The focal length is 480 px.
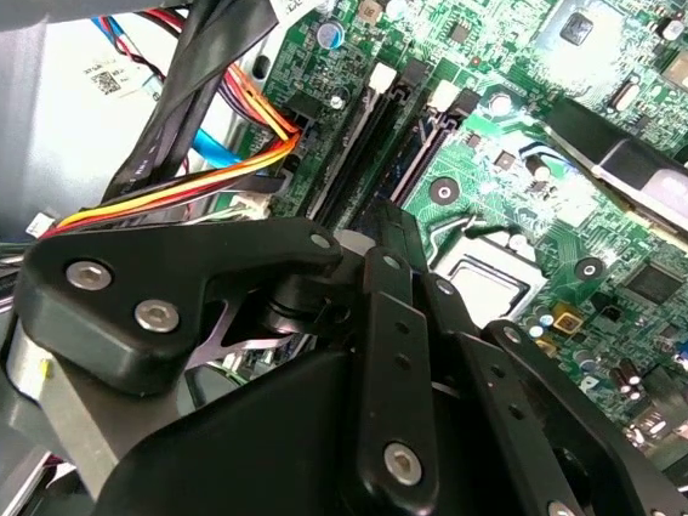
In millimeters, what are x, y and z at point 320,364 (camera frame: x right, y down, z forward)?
(-4, 19, 85)

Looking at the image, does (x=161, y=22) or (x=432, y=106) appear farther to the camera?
(x=432, y=106)

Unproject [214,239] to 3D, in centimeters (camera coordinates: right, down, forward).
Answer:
(-2.6, -0.4, 9.6)

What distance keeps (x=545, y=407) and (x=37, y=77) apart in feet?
0.728

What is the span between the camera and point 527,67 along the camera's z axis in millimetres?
167

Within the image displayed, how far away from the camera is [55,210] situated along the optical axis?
0.229 m

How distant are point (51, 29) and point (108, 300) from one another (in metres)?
0.171

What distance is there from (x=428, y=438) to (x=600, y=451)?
0.045m

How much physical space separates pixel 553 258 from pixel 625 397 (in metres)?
0.099

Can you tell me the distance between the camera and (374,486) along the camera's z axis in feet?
0.193

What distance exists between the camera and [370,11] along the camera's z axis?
6.35 inches

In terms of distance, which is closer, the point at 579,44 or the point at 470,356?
the point at 470,356

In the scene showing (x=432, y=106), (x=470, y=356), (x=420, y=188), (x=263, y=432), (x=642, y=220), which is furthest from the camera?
(x=420, y=188)

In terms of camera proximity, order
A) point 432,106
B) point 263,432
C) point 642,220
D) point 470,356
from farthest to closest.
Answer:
point 432,106
point 642,220
point 470,356
point 263,432

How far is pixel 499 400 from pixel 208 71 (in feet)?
0.306

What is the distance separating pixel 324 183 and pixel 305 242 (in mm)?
76

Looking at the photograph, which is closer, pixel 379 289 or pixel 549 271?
pixel 379 289

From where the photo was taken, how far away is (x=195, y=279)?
0.275ft

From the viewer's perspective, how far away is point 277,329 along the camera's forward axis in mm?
115

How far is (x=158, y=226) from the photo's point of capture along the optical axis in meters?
0.094

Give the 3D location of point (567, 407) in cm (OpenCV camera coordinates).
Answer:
(4.7, 3.2, 10.0)

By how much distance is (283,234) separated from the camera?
0.110 meters

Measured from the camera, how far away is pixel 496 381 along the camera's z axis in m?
0.090
